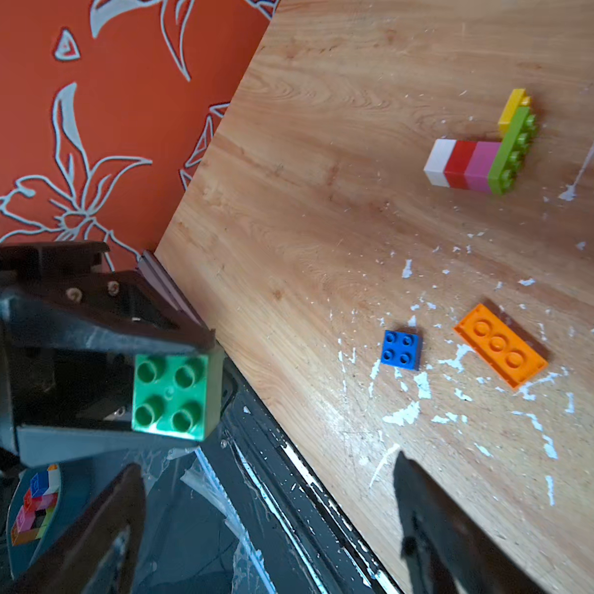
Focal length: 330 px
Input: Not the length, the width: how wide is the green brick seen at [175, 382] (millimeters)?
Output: 33 millimeters
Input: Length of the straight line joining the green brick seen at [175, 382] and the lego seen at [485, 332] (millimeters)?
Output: 280 millimeters
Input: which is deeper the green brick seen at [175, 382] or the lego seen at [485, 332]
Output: The lego
